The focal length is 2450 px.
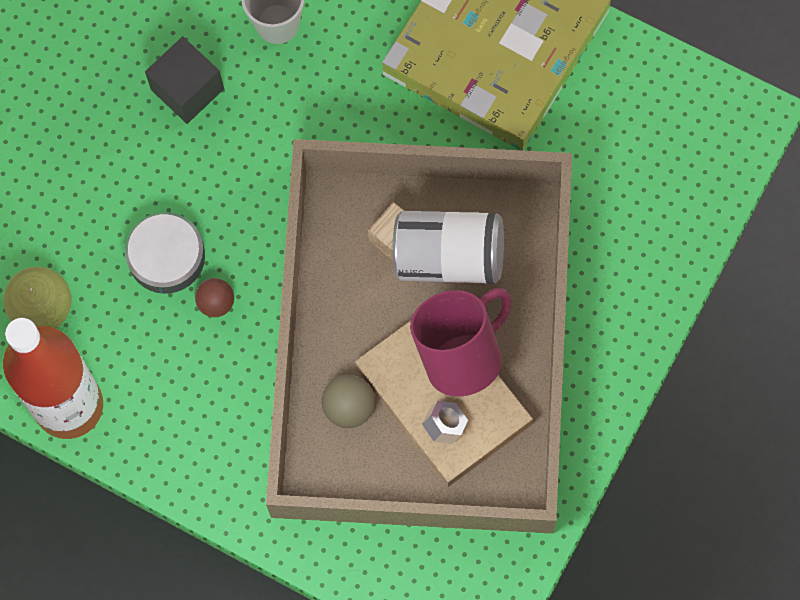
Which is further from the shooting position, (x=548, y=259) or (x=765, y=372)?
(x=765, y=372)

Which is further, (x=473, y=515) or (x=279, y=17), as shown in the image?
(x=279, y=17)

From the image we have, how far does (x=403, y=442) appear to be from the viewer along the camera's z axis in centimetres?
262.3

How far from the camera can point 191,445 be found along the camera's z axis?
2630mm

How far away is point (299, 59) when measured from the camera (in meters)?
2.746

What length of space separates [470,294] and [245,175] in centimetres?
31.8

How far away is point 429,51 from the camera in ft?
8.868

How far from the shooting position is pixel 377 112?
8.948ft

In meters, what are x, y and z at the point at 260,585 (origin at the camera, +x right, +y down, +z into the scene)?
(-0.183, 0.374, 3.217)

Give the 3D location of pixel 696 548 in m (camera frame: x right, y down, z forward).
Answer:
(0.389, 0.326, 3.219)

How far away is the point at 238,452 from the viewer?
103.41 inches

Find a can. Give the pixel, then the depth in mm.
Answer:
[165, 252], 2652 mm

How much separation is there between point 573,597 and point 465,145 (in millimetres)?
759

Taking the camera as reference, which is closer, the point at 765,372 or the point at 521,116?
the point at 521,116

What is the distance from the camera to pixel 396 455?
8.593 ft

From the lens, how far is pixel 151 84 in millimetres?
2710

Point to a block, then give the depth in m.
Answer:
(184, 80), 2.680 m

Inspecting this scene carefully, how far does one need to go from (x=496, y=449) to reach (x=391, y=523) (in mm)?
136

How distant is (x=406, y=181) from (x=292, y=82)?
0.570 feet
